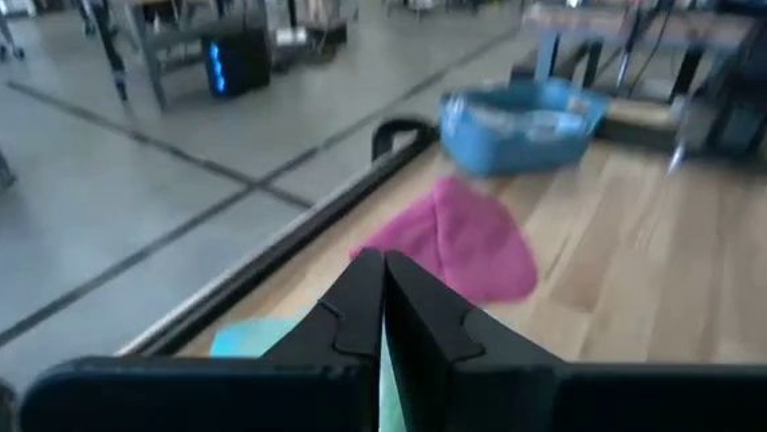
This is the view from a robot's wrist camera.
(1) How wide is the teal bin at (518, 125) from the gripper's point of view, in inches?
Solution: 8.3 in.
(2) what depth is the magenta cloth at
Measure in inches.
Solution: 18.7 in.
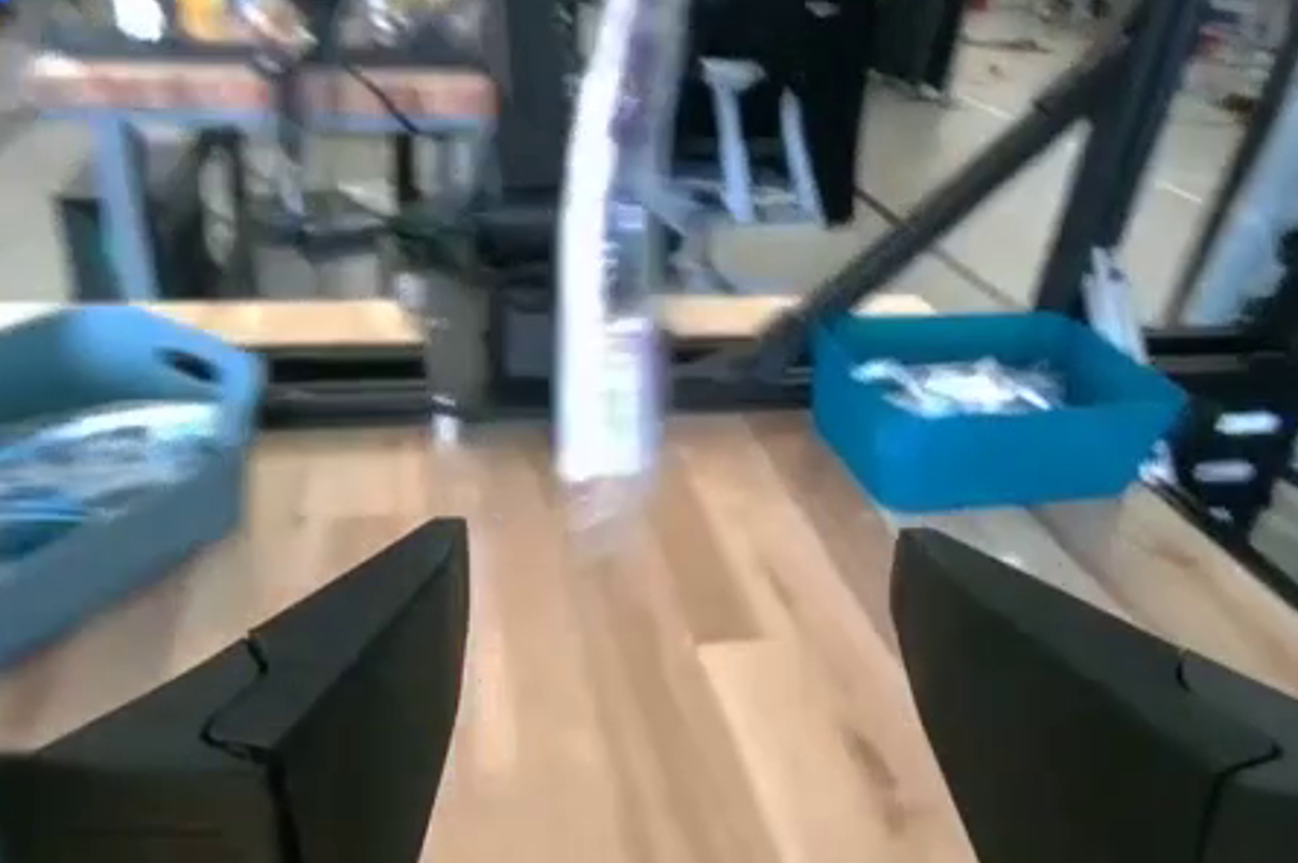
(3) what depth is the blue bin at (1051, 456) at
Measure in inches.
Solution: 20.7 in.
